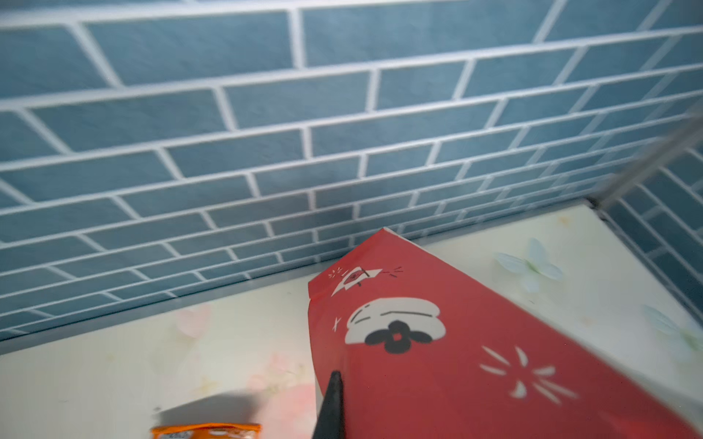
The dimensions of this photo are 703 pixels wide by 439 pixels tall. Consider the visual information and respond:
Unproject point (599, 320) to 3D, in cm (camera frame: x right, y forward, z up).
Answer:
(42.7, 40.7, -12.3)

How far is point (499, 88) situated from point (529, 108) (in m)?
0.067

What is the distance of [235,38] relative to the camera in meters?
0.164

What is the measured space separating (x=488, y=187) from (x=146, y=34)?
0.448 meters

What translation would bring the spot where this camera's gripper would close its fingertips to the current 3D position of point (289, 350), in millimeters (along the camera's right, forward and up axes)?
(-77, 273, -103)

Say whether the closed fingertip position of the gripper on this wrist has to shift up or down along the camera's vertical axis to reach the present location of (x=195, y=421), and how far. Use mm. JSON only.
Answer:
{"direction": "down", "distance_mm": 170}

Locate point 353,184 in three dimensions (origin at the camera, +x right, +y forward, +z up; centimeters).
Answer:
(1.5, 31.1, 6.5)

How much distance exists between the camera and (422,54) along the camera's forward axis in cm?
20.4

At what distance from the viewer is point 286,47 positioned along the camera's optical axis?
0.175 m

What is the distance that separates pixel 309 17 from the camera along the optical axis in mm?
165

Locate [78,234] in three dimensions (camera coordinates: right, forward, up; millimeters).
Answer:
(-278, 259, 7)

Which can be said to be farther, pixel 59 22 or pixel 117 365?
pixel 117 365

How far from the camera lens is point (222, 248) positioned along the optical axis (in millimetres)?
347

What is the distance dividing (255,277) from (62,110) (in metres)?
0.316

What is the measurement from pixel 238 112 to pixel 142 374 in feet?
1.202

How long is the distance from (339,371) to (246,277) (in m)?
0.382

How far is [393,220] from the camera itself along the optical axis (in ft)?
1.357

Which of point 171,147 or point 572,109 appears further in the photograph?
point 572,109

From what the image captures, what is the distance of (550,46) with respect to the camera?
0.230 m

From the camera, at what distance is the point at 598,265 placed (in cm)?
45.7

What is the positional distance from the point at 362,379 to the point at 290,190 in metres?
0.238

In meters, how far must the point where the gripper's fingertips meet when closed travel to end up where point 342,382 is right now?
0.009

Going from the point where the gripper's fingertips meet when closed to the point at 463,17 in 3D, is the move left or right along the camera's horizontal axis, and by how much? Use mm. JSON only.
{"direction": "right", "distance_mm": 94}

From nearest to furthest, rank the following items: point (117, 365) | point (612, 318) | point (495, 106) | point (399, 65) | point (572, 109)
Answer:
1. point (399, 65)
2. point (495, 106)
3. point (572, 109)
4. point (117, 365)
5. point (612, 318)

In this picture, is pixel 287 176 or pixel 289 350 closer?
pixel 287 176

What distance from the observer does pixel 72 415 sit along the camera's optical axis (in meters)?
0.321

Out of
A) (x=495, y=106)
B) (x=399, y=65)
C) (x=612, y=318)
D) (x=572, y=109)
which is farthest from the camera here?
(x=612, y=318)
